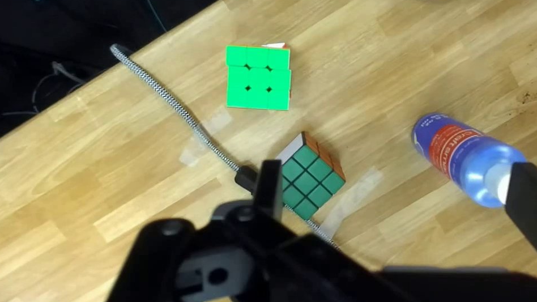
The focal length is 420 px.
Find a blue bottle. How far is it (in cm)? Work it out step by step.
Pixel: (462, 157)
Edges: (452, 180), (477, 130)
Span in pixels = √((477 − 452)² + (180 − 130)²) = 56 px
Physical span ≈ 4.7 cm
Depth = focal length × physical span ÷ span in pixels = 420 × 4.7 ÷ 56 = 35.2 cm
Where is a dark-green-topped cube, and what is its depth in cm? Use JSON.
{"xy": [309, 179], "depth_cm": 38.7}
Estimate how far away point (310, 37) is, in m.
0.41
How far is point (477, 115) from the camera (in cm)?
44.3
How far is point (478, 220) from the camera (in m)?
0.47
